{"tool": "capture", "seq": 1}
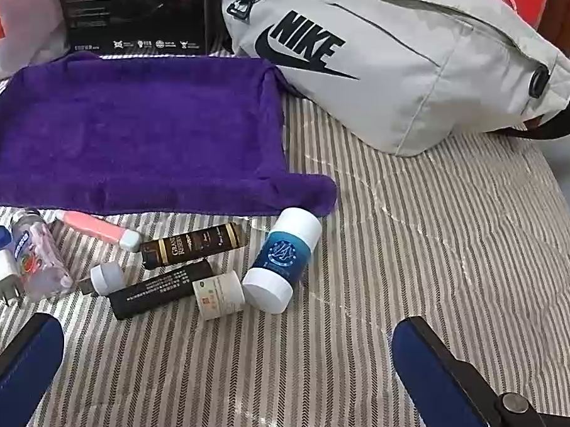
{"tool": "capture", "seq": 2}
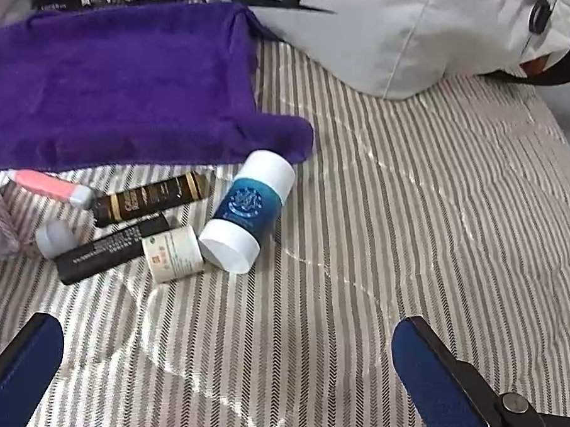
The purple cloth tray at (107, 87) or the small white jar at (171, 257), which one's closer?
the small white jar
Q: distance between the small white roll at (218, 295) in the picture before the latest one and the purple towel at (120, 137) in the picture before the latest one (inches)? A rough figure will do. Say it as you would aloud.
nine inches
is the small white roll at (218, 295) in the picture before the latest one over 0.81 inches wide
yes
